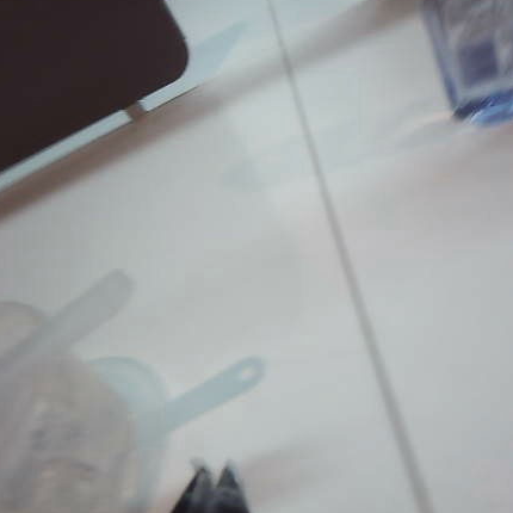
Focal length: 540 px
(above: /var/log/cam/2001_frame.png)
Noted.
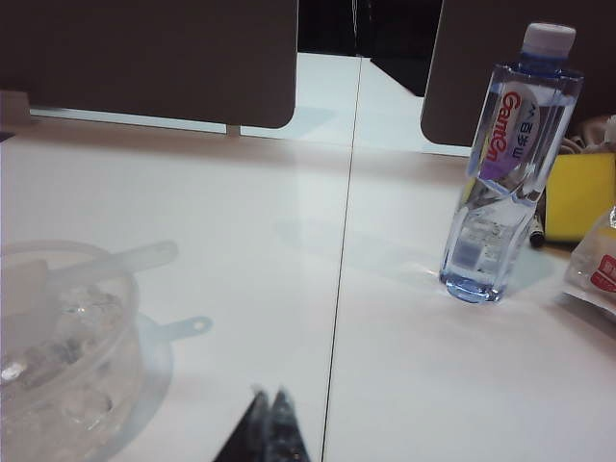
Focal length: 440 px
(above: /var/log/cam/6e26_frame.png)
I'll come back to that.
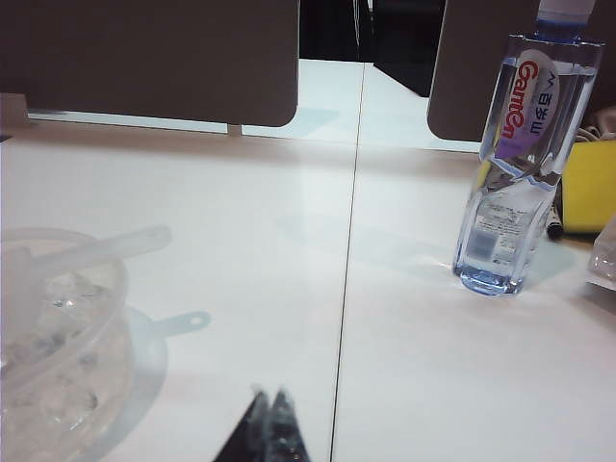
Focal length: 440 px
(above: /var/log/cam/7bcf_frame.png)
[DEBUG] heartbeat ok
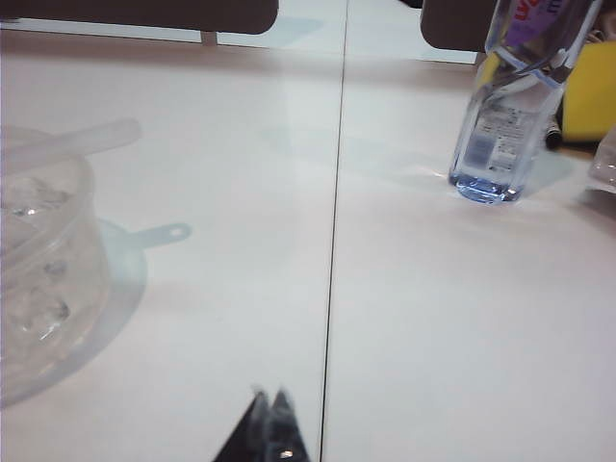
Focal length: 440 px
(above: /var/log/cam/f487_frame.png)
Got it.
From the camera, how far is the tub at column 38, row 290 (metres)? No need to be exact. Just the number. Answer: 0.21
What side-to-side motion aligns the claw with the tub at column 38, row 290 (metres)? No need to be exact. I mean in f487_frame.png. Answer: 0.12 left
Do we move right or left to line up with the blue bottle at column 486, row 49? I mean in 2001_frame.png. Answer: right
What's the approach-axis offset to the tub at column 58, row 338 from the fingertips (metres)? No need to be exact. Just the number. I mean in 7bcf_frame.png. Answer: 0.14
